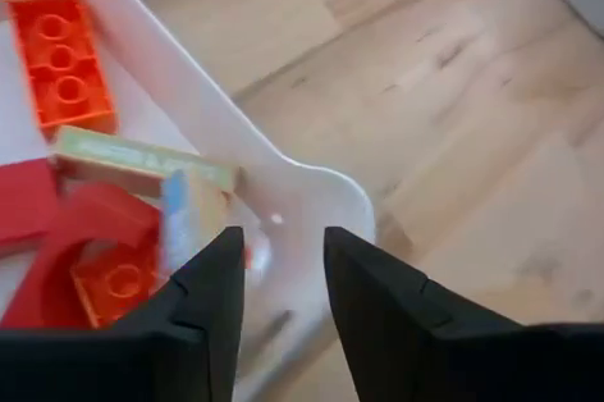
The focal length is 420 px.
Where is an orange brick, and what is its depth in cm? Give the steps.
Location: (62, 63)
Edges: (26, 74), (98, 57)
Size in the image = √((98 - 26)² + (74 - 57)²) = 74 px
True size ≈ 3.2 cm
Distance from the camera = focal length · true size / size in the image = 420 · 3.2 / 74 = 18.2 cm
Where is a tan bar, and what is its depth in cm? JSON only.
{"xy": [138, 155], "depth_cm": 17.2}
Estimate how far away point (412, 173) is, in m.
0.24
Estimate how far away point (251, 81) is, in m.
0.23
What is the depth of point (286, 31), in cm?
25.0
